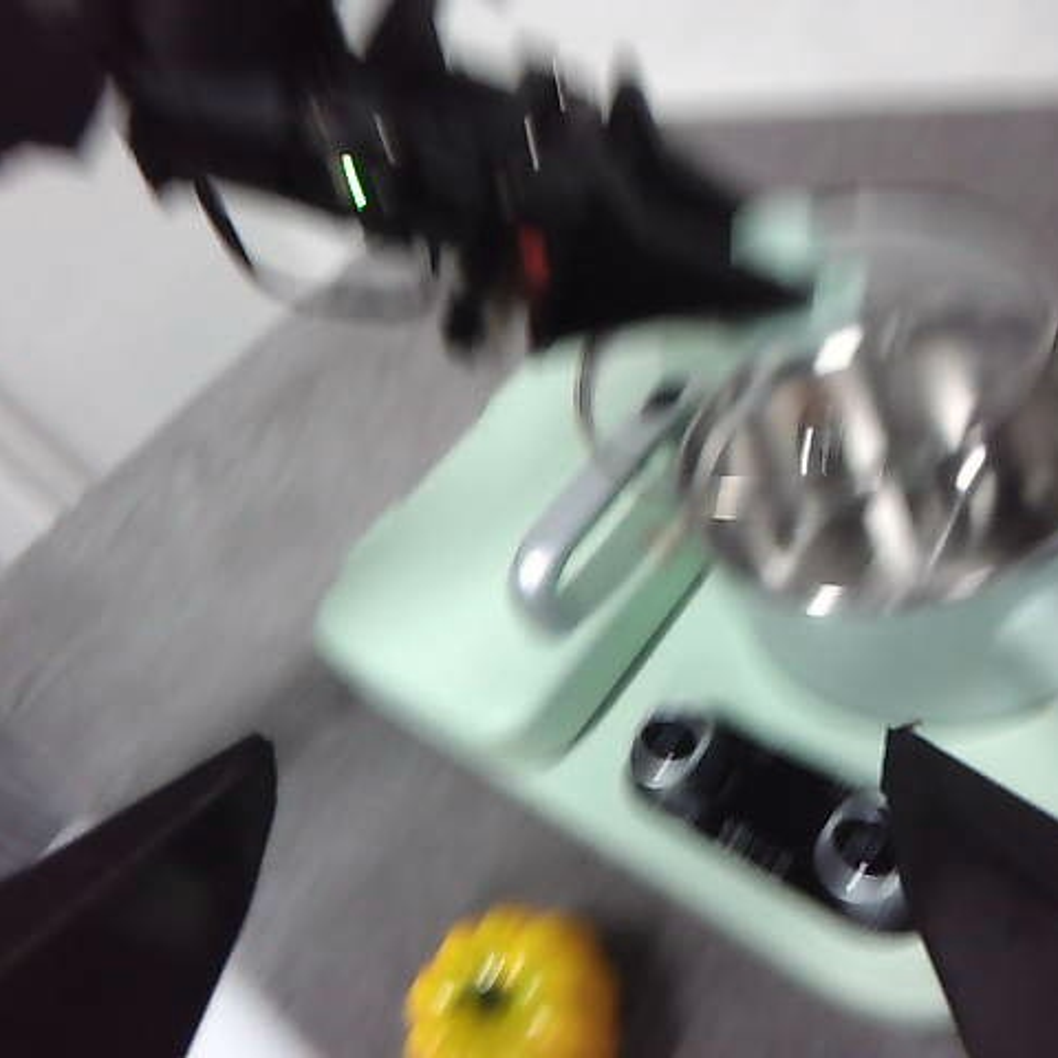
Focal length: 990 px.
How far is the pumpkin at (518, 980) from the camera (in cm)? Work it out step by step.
Physical size ≈ 8.0 cm
Opposite edges: (415, 980), (616, 980)
Apparent size = 616 - 415 = 201 px
Distance = focal length × physical size / apparent size = 990 × 8.0 / 201 = 39.4 cm
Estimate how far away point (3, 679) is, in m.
0.730
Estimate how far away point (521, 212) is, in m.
0.298
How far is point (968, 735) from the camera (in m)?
0.355
